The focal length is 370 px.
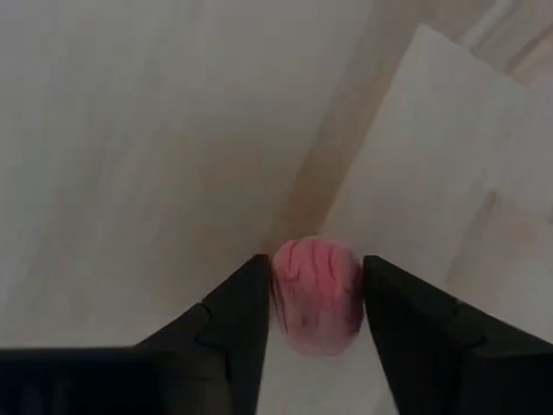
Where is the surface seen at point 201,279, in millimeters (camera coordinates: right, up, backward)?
(-23, -22, -114)

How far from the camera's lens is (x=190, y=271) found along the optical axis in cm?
11.3

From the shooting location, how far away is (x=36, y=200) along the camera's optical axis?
10.5 centimetres

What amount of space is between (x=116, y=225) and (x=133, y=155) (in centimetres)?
2.1

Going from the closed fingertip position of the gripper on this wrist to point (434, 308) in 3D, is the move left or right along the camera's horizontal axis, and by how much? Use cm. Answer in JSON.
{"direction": "right", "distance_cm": 1.9}

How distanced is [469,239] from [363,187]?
0.042 m

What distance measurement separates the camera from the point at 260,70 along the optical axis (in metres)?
0.109

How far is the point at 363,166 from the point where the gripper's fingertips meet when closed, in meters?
0.037

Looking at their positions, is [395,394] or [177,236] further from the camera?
[177,236]

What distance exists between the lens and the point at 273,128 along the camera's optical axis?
11.1 cm

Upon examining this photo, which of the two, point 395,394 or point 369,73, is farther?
point 369,73

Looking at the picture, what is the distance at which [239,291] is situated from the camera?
8.0cm

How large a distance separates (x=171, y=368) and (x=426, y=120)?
109 mm

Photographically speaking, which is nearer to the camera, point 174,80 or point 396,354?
point 396,354

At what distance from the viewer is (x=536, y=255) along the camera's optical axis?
129 mm

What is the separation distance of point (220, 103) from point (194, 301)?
0.060 meters

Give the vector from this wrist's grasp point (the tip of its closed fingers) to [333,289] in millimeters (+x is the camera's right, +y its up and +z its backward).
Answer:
(3, -2, 9)

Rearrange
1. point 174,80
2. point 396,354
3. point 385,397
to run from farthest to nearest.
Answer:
point 385,397 → point 174,80 → point 396,354

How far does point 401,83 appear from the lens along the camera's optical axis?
0.115 meters

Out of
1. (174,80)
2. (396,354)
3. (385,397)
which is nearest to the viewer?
(396,354)

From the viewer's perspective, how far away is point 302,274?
4.01 inches

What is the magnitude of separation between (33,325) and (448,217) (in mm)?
133

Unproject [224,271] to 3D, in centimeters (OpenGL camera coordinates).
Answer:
(-1.6, -2.0, -11.5)

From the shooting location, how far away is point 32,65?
0.100 m

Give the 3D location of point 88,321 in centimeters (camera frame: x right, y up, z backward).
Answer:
(-5.6, -3.4, -11.1)

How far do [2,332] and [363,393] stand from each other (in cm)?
11.4

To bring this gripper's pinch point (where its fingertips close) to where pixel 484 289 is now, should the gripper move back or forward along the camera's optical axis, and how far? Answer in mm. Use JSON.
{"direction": "forward", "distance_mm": 19}
